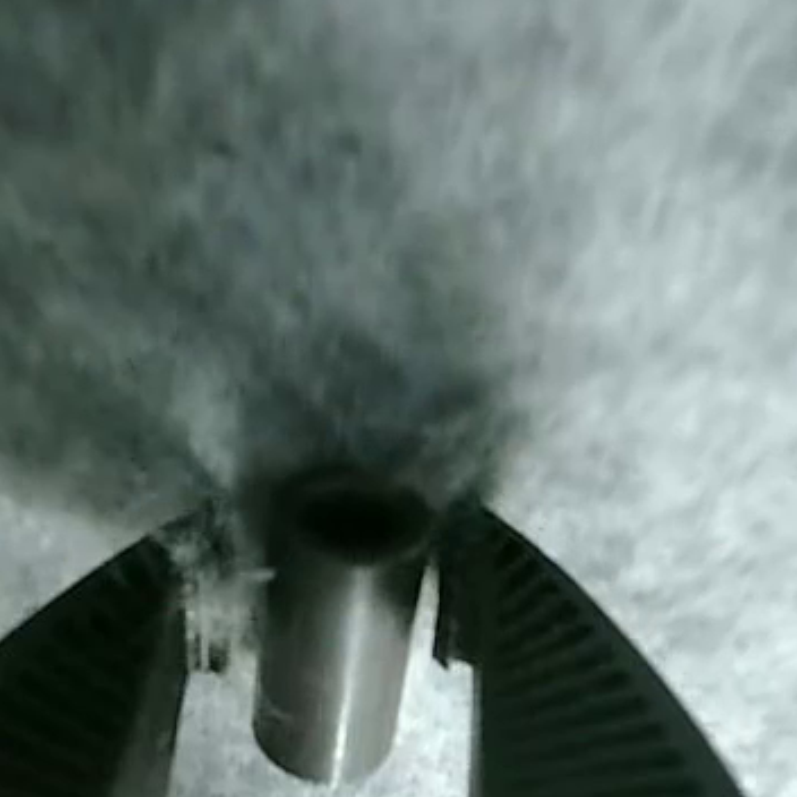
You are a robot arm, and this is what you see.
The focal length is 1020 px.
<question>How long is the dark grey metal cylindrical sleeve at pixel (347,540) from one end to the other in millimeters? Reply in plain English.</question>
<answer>At its longest, the dark grey metal cylindrical sleeve at pixel (347,540) measures roughly 37 millimeters.</answer>
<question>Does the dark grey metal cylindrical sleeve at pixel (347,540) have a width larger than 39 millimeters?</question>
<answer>no</answer>
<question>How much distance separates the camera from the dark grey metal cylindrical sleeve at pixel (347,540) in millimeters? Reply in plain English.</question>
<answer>Measured from the camera, the dark grey metal cylindrical sleeve at pixel (347,540) is 108 millimeters away.</answer>
